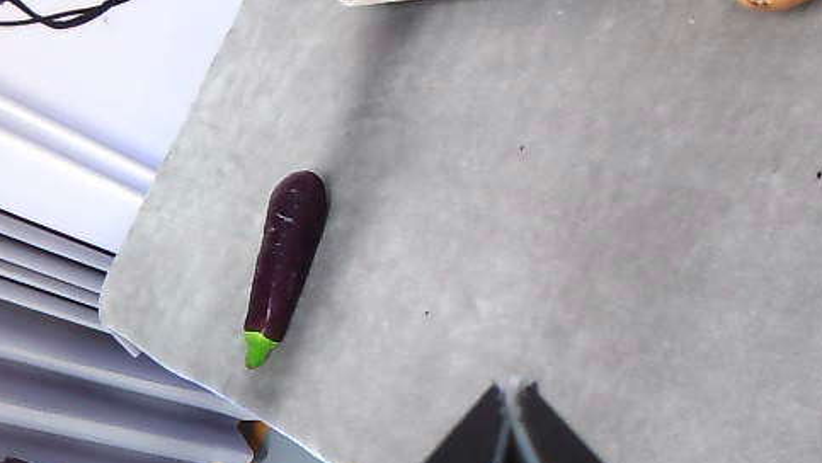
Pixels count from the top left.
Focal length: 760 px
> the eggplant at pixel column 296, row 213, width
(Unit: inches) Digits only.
1.7
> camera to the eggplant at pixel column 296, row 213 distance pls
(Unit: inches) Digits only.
25.3
